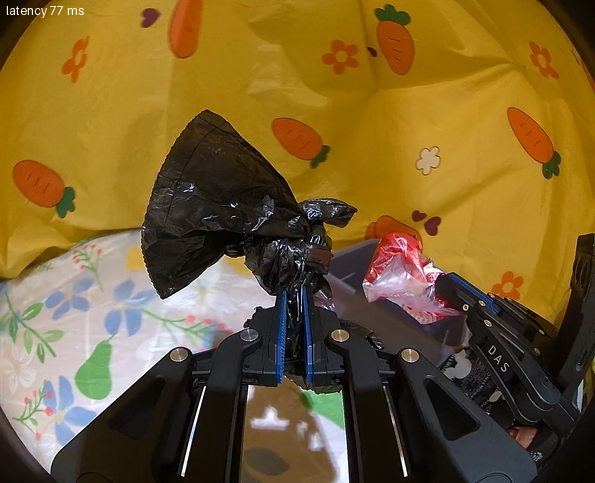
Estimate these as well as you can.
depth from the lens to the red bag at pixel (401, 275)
About 15.8 cm
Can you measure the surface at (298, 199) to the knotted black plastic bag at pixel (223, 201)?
About 48.0 cm
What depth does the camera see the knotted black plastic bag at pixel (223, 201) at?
About 10.2 cm
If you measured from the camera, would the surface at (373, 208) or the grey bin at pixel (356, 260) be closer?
The grey bin at pixel (356, 260)
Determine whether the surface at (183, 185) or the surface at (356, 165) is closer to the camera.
The surface at (183, 185)
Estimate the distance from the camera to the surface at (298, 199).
About 57.4 cm
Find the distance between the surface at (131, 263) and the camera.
About 30.0 cm
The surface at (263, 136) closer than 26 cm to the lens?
No
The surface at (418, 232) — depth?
About 49.8 cm
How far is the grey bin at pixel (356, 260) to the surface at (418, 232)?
About 21.8 cm
